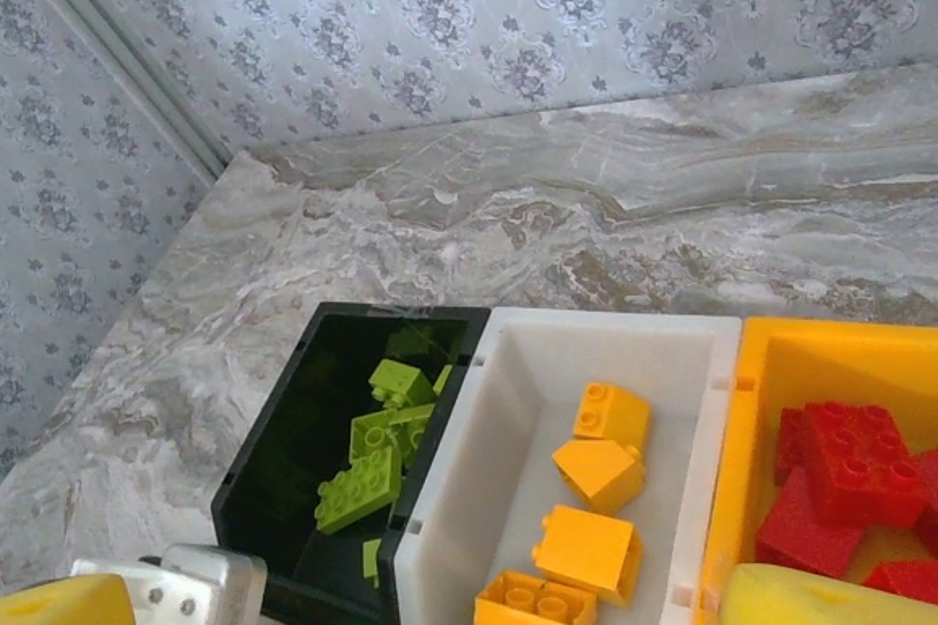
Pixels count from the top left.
From the orange plastic bin at pixel (744, 458), which vertical direction in the image leads to the white rectangular plastic bin at pixel (614, 331)? Say up or down. Answer: Up
With the gripper camera fixed, should the white rectangular plastic bin at pixel (614, 331) be shifted right or left to centre it horizontally? Answer: Left
Which direction should the gripper move sideways to line up with the orange plastic bin at pixel (744, 458)? Answer: Right
